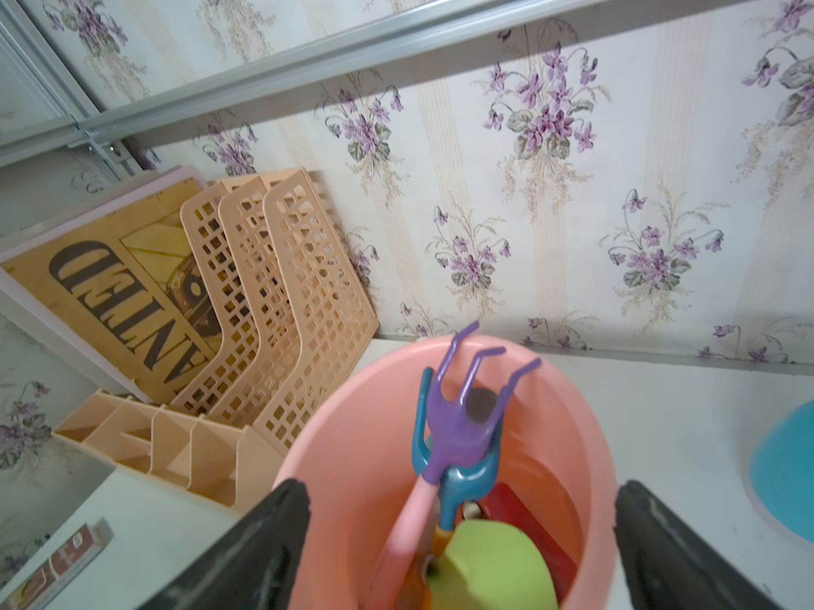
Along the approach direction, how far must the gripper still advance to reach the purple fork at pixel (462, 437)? That'd be 12.1 cm.
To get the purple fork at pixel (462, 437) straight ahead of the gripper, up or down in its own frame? Move the gripper down.
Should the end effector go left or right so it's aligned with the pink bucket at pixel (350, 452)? Left.
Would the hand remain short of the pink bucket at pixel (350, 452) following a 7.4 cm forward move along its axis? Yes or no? yes
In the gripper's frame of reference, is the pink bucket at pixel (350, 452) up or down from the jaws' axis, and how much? Move 14.3 cm down.
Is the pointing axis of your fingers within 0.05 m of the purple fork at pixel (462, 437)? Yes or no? no
